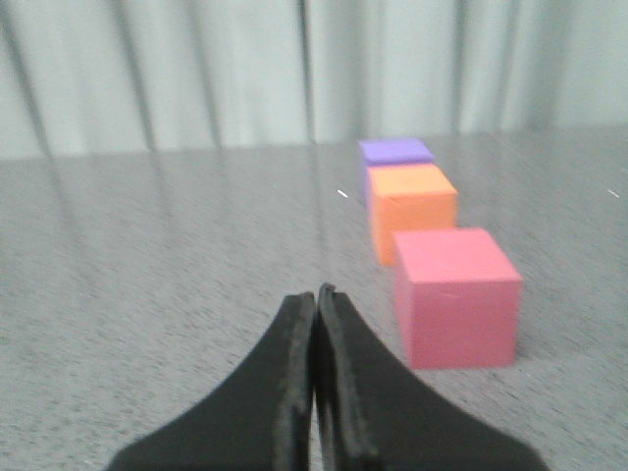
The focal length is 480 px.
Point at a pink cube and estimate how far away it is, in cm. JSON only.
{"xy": [458, 287], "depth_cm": 26.5}
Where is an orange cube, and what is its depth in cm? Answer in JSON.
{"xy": [415, 198], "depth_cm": 37.2}
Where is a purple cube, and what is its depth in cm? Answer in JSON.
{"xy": [406, 151], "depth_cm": 47.1}
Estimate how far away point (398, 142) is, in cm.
49.9
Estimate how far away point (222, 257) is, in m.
0.425
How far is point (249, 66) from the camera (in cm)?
67.6
